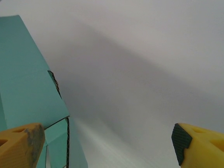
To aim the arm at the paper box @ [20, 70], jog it 8.3cm left and 1.3cm up.
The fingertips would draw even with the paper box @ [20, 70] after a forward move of 6.2cm.
